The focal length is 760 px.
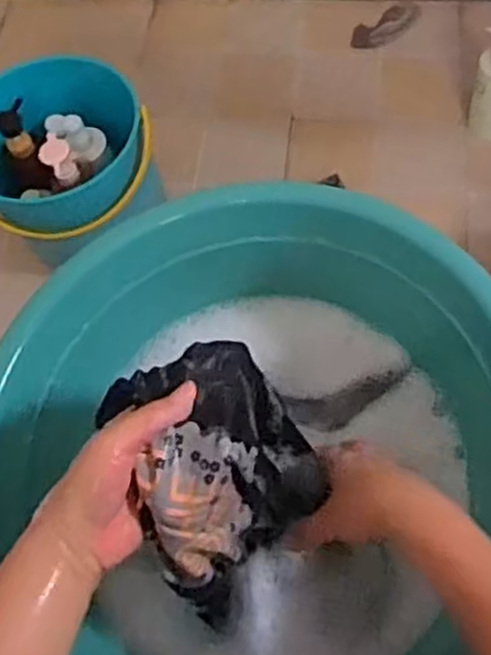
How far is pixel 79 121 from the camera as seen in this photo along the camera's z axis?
44.17 inches

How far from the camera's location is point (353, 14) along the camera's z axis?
1400mm

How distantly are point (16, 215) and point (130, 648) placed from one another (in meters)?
0.648

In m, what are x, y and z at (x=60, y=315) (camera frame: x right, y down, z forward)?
(-0.148, -0.012, 0.637)

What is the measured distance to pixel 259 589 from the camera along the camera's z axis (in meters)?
0.654

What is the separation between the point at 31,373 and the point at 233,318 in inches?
7.92

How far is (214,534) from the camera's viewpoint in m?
0.520

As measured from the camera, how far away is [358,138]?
130.0 centimetres

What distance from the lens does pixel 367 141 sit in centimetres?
129.6

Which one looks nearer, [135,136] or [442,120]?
[135,136]

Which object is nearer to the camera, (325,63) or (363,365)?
(363,365)

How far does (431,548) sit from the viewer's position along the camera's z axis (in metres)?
0.492

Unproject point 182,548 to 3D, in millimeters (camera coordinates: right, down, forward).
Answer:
(-37, 133, 502)

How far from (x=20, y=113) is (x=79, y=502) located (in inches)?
30.37

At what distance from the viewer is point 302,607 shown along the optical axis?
2.104 ft

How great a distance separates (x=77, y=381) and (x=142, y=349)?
0.073 m

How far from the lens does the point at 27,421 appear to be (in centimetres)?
63.4

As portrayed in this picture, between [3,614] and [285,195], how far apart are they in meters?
0.366

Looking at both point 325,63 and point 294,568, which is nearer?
point 294,568

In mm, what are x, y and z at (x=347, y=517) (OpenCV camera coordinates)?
(72, 128, 548)

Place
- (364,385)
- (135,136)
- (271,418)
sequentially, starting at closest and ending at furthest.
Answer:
1. (271,418)
2. (364,385)
3. (135,136)

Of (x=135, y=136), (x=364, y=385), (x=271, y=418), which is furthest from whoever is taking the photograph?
(x=135, y=136)

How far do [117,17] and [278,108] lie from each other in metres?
0.407
